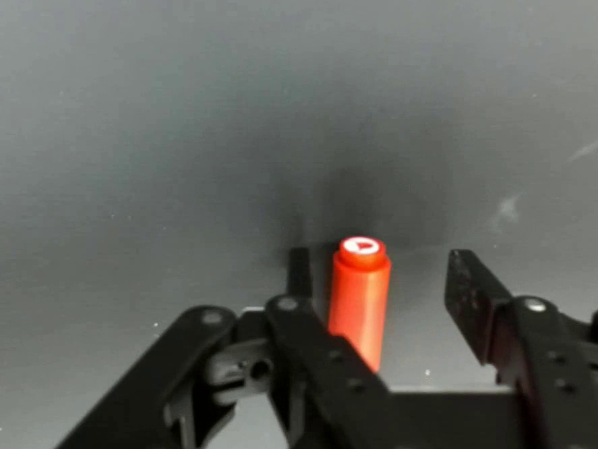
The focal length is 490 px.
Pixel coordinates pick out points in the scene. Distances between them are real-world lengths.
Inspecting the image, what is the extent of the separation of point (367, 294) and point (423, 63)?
0.074 metres

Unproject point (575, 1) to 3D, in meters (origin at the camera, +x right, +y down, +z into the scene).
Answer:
(0.083, -0.067, 0.149)

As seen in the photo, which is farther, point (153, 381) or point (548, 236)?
point (548, 236)

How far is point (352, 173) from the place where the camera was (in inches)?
6.44

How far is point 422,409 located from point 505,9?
0.120 meters

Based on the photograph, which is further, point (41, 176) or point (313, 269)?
point (313, 269)

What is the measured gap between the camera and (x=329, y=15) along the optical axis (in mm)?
144

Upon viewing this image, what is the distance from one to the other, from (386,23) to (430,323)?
11.0 cm

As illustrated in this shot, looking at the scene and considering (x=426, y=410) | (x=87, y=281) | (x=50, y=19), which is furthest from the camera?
(x=87, y=281)

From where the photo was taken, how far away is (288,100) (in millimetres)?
152

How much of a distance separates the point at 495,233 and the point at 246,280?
91mm

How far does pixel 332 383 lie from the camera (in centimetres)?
8.9

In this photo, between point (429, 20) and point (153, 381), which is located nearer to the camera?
point (153, 381)

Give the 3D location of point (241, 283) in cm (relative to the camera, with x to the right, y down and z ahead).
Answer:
(-2.1, 2.1, 17.6)

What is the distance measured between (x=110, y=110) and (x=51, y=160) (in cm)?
2.5

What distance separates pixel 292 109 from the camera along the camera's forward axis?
0.153 m

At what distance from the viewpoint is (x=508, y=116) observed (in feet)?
0.530

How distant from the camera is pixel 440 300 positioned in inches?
7.39

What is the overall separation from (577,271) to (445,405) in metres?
0.125

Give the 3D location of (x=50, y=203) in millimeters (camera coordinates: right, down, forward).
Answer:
(-79, -7, 157)

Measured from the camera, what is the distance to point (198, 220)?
0.539 feet

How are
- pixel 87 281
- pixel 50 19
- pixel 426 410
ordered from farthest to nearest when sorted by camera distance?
1. pixel 87 281
2. pixel 50 19
3. pixel 426 410

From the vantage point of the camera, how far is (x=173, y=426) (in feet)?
0.299
